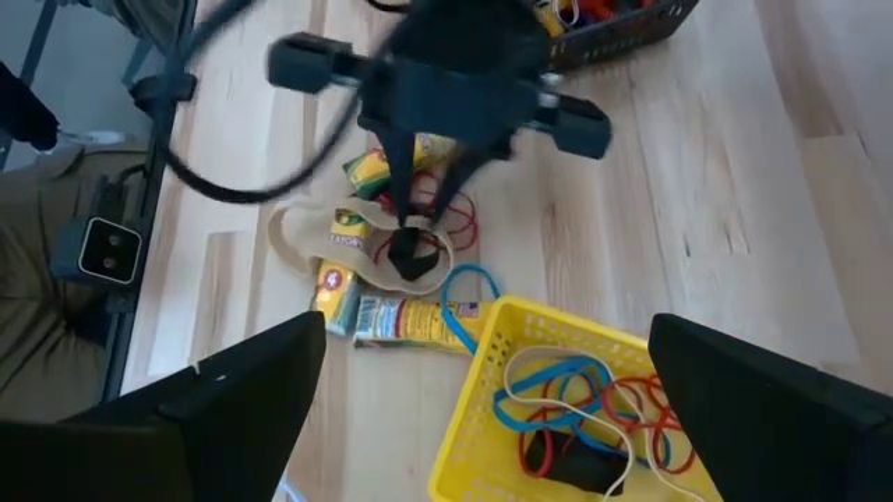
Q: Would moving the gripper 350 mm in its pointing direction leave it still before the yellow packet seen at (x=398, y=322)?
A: No.
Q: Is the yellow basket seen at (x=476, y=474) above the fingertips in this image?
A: No.
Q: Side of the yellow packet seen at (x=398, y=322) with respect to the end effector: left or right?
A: left
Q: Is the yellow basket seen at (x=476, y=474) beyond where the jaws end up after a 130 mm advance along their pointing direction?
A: No.
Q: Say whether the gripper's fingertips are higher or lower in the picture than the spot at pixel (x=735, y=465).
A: Higher.
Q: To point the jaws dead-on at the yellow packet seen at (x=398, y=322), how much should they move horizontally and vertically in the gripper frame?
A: 42 mm to the left, 89 mm down.
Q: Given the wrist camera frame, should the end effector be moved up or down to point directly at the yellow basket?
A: down
